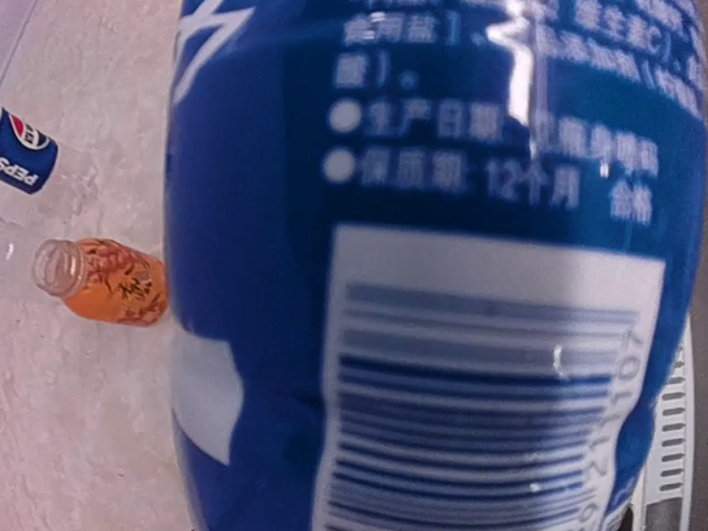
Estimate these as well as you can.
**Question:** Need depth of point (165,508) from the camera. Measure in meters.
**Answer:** 0.326

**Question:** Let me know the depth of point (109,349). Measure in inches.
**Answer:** 14.7

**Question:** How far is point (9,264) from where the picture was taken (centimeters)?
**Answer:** 31.9

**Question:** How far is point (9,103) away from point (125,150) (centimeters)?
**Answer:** 32.5

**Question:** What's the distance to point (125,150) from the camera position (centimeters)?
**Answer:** 42.3

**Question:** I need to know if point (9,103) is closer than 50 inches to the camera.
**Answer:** Yes.

